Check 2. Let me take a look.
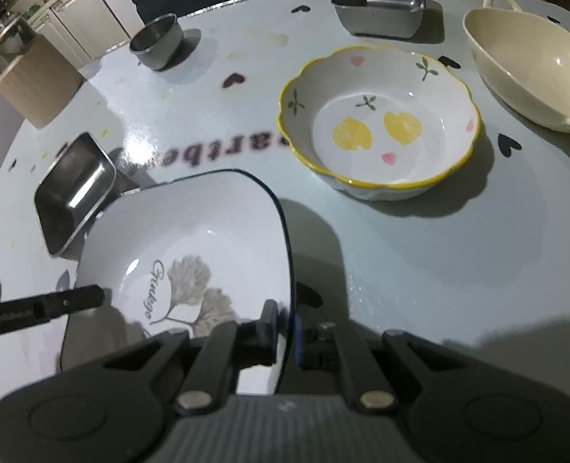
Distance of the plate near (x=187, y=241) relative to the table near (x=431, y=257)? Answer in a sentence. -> The distance of the table near (x=431, y=257) from the plate near (x=187, y=241) is about 16.5 cm.
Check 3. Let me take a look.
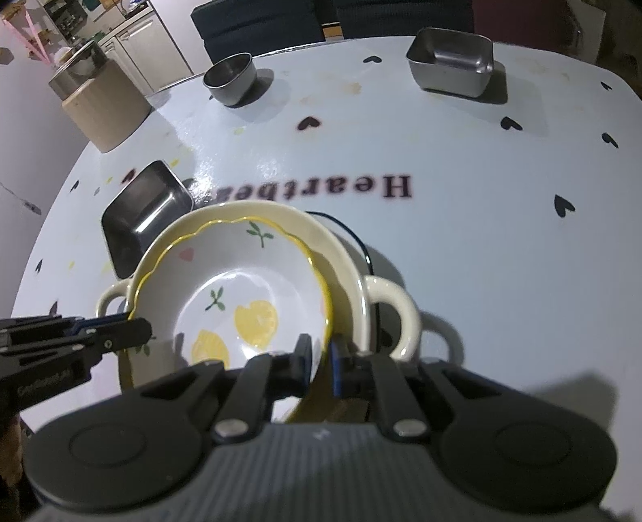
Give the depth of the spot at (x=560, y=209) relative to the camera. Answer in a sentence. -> From the lens, the spot at (x=560, y=209) is about 21.6 cm away.
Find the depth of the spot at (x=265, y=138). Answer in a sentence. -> The distance from the camera to the spot at (x=265, y=138) is 34.3 cm.
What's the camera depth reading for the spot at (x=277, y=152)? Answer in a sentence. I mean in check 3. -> The spot at (x=277, y=152) sits 32.6 cm from the camera.
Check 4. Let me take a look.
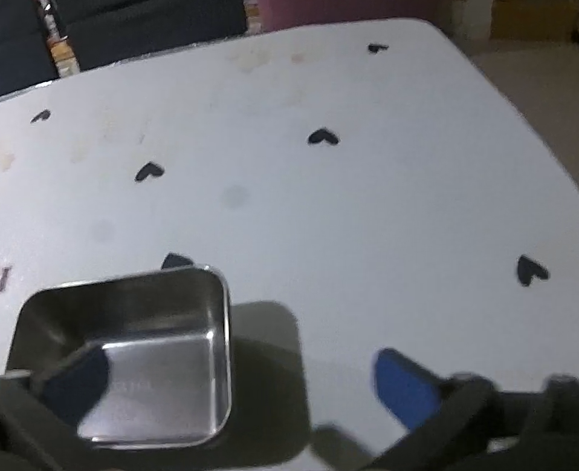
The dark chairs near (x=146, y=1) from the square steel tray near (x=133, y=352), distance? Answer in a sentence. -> The real-world distance between the dark chairs near (x=146, y=1) and the square steel tray near (x=133, y=352) is approximately 75.7 cm.
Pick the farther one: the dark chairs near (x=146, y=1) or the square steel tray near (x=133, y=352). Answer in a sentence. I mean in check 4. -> Depth comparison of the dark chairs near (x=146, y=1) and the square steel tray near (x=133, y=352): the farther is the dark chairs.
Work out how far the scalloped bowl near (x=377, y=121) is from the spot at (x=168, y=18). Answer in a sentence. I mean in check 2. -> Measured point to point, the scalloped bowl near (x=377, y=121) and the spot at (x=168, y=18) are 37.8 cm apart.
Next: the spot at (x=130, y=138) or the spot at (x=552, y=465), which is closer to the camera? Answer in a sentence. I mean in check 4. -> Between the spot at (x=130, y=138) and the spot at (x=552, y=465), the lens is nearest to the spot at (x=552, y=465).
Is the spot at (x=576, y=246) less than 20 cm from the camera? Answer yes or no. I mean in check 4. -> No.
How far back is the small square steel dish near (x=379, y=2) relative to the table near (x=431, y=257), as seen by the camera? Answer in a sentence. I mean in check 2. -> The depth of the small square steel dish near (x=379, y=2) exceeds that of the table near (x=431, y=257) by 13.3 cm.
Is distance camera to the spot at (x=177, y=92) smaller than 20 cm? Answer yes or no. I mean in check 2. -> No.
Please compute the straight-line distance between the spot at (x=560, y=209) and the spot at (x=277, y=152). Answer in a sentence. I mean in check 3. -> The vector from the spot at (x=560, y=209) to the spot at (x=277, y=152) has a length of 30.4 cm.
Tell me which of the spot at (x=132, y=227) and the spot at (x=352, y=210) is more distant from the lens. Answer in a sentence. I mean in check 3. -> Of the pair the spot at (x=132, y=227) and the spot at (x=352, y=210), the one farther out is the spot at (x=132, y=227).
